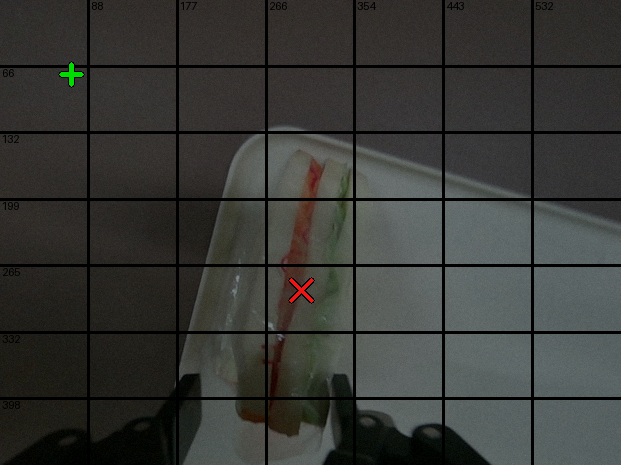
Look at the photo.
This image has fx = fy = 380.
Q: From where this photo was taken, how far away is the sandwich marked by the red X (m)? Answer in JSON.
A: {"answer_m": 0.160}
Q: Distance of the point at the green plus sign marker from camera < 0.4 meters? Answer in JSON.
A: {"answer": true}
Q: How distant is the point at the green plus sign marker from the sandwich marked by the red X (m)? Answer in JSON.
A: {"answer_m": 0.218}
